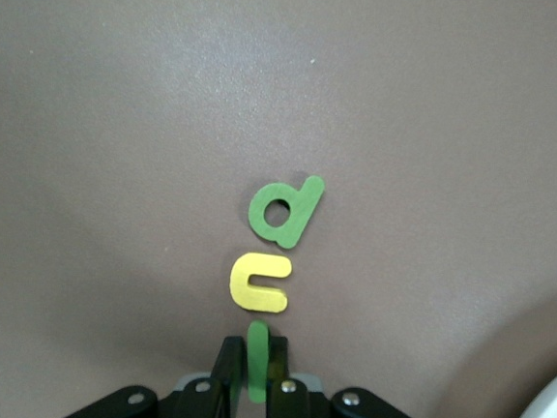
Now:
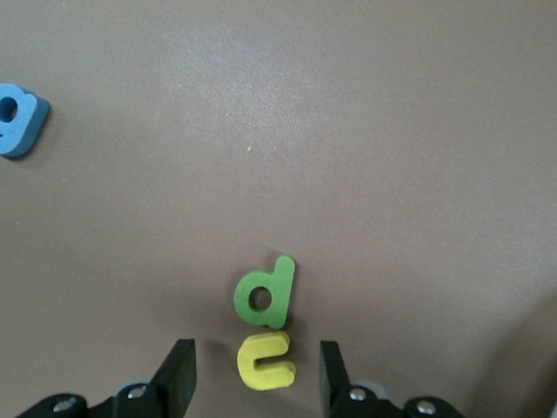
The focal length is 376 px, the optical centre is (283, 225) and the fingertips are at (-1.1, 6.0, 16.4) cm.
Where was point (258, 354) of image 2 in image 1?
[256, 270]
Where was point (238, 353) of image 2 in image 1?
[235, 262]
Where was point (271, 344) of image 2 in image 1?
[272, 264]
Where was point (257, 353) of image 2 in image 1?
[255, 269]
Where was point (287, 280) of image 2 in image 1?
[312, 201]
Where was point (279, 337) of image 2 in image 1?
[284, 259]
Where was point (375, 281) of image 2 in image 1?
[396, 232]
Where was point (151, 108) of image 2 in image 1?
out of view
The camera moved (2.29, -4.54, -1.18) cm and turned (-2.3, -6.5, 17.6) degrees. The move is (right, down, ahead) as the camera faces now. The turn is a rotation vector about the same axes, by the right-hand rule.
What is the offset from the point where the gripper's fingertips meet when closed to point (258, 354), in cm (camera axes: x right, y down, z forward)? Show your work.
Same point in image 1: (256, 270)
Lens distortion: small
Without the rotation = (256, 270) rotated by (2.3, 6.5, -17.6) degrees = (311, 255)
Shift in y = 255 − 354 = -99 px
Pixels from centre = 255 − 225 = 30 px
Depth = (focal length × move down − pixels from centre × move ahead) / shift = (376 × (-4.54) − 30 × (-1.18)) / (-99) = (-1707.04 − (-35.4)) / (-99) = -1671.64 / (-99) = 16.9 cm
Right of the camera = (x − centre x) × depth / focal length = (258 − 283) × 16.9 / 376 = -1.1 cm
Down from the camera = (y − centre y) × depth / focal length = (354 − 225) × 16.9 / 376 = 5.8 cm
Offset = (right, down, depth) − fingertips = (-1.1, 5.8, 16.9) − (-1.1, 6.0, 16.4) = (0.0, -0.2, 0.5) cm
Between the fingers? maybe
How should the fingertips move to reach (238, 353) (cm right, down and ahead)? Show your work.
Same point in image 1: (235, 262)
Lens distortion: small
Without the rotation = (235, 262) rotated by (2.3, 6.5, -17.6) degrees = (288, 253)
Shift in y = 253 − 353 = -100 px
Pixels from centre = 253 − 225 = 28 px
Depth = (focal length × move down − pixels from centre × move ahead) / shift = (376 × (-4.54) − 28 × (-1.18)) / (-100) = (-1707.04 − (-33.04)) / (-100) = -1674 / (-100) = 16.7 cm
Right of the camera = (x − centre x) × depth / focal length = (238 − 283) × 16.7 / 376 = -2.0 cm
Down from the camera = (y − centre y) × depth / focal length = (353 − 225) × 16.7 / 376 = 5.7 cm
Offset = (right, down, depth) − fingertips = (-2.0, 5.7, 16.7) − (-1.1, 6.0, 16.4) = (-0.9, -0.3, 0.3) cm
Between the fingers? yes
